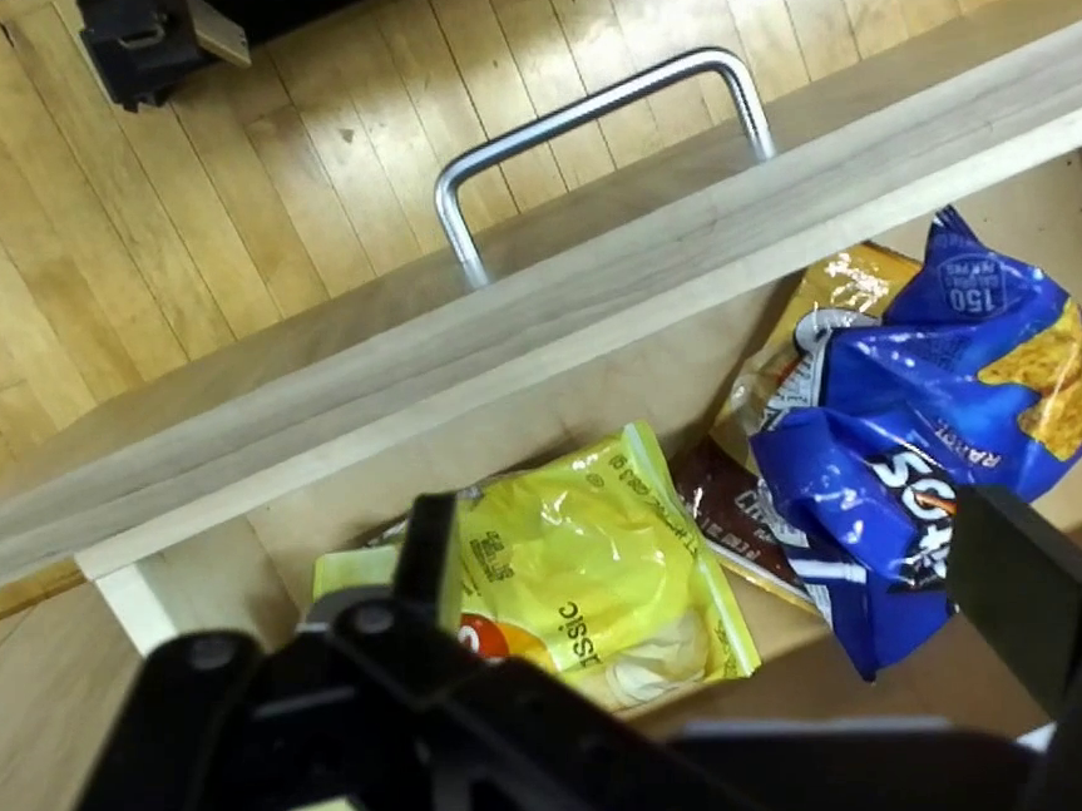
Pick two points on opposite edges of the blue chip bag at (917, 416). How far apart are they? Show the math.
Physical span ≈ 11.9 cm
Opposite edges: (792, 567), (1039, 270)
Span in pixels = √((1039 - 792)² + (567 - 270)²) = 386 px
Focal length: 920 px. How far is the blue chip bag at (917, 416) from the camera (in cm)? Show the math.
Distance = focal length × physical span / span in pixels = 920 × 11.9 / 386 = 28.4 cm
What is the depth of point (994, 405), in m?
0.279
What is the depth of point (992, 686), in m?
0.364
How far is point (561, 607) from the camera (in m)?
0.324
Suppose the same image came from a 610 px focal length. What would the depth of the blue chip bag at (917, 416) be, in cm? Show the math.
Distance = focal length × physical span / span in pixels = 610 × 11.9 / 386 = 18.8 cm
